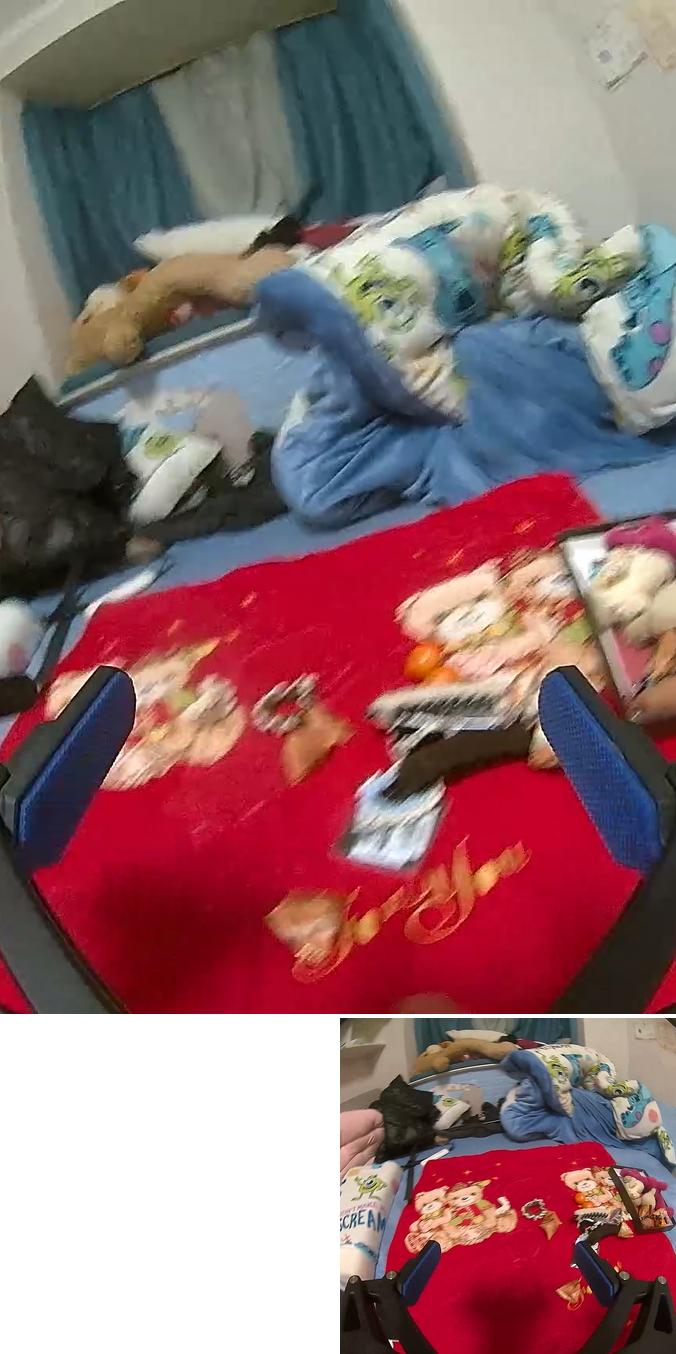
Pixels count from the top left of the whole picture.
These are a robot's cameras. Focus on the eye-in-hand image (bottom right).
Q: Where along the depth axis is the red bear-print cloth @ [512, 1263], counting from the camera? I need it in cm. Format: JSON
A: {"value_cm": 34.4}
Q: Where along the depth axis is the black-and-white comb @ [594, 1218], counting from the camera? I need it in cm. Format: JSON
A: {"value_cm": 40.1}
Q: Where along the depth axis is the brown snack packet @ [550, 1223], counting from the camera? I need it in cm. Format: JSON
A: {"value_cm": 38.6}
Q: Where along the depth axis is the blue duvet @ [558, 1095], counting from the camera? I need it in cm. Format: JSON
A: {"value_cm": 69.3}
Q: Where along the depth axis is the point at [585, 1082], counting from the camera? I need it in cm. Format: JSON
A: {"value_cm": 87.9}
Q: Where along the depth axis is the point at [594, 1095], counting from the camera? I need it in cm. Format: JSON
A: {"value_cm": 78.7}
